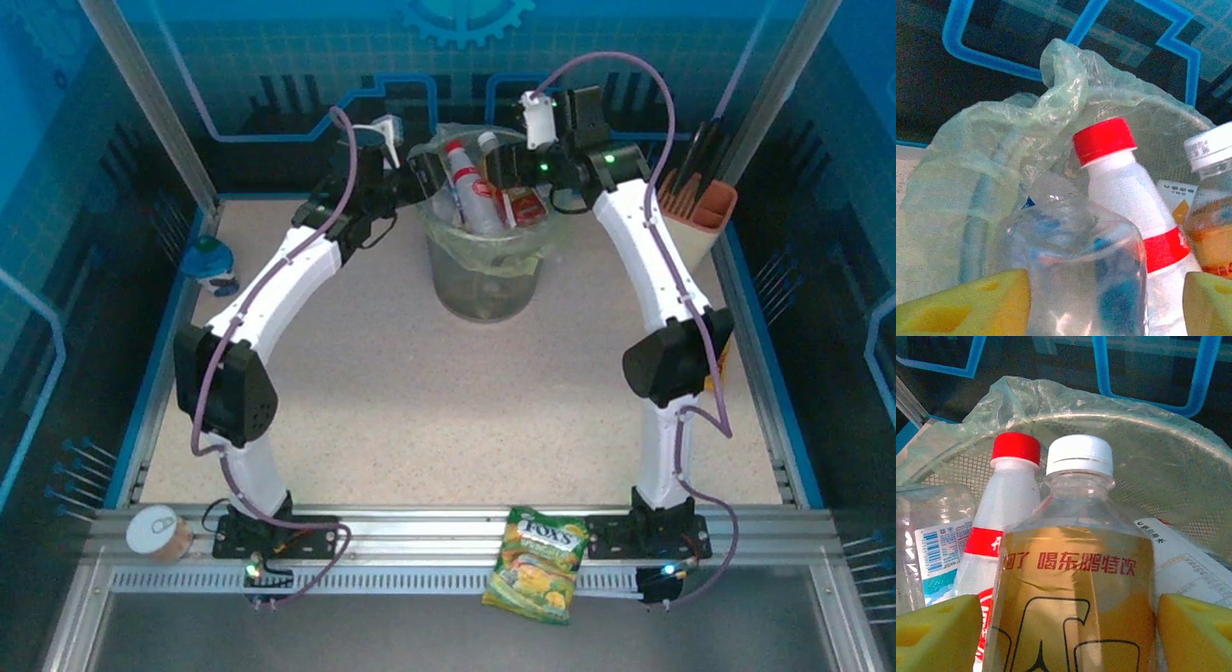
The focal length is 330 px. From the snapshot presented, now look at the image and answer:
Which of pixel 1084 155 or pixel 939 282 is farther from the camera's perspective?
pixel 1084 155

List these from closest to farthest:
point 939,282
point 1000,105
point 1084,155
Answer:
point 939,282 < point 1000,105 < point 1084,155

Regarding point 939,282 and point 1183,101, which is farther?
point 1183,101

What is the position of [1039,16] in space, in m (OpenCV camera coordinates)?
(-0.024, -0.151, 0.327)

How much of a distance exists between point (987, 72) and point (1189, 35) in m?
0.241

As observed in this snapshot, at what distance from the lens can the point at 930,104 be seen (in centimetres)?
40.4

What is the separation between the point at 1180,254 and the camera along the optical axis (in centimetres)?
14.4

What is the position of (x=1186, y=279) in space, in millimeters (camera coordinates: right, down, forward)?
(34, 31, 86)

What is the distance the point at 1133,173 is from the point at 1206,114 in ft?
1.402

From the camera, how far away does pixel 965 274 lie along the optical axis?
0.357 feet

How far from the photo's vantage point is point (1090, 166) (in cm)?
15.8

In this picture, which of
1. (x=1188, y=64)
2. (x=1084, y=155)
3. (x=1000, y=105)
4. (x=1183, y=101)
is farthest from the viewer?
(x=1183, y=101)

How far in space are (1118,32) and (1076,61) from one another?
0.231m

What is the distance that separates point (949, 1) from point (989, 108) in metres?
0.223

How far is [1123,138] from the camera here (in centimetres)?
15.5

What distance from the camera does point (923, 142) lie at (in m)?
0.450

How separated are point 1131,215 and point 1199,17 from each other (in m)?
0.310

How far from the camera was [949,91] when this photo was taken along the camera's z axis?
1.286 ft

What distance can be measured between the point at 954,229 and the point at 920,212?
0.013m

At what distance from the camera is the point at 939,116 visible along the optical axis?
1.391ft

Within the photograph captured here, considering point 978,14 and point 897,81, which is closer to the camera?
point 978,14

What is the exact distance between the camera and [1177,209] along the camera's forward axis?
0.220m

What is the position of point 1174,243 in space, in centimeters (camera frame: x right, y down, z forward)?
(5.1, 3.5, 14.4)
